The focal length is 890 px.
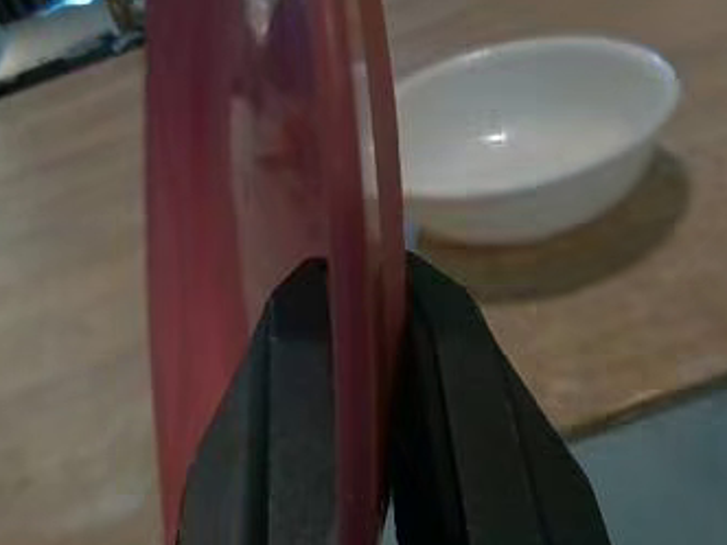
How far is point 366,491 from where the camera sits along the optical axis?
72 mm

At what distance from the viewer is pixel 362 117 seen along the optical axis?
0.070 m

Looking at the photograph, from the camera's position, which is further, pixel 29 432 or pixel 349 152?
pixel 29 432

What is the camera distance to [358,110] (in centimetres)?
7.0

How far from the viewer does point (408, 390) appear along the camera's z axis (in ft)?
0.272

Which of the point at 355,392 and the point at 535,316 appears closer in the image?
the point at 355,392

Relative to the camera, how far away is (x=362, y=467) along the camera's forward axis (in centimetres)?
7.2

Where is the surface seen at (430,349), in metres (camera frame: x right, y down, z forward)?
(0.006, 0.007, 0.085)

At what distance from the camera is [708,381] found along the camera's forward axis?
30.9 centimetres

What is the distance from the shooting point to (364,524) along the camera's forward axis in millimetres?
71

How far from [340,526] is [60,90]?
2.622 feet

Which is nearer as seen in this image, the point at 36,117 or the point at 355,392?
the point at 355,392

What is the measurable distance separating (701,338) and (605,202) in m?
0.083

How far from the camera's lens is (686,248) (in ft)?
1.182

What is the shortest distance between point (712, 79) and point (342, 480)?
43.3 centimetres

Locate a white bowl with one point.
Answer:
(520, 134)

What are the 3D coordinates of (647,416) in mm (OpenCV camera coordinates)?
(92, 46, 310)
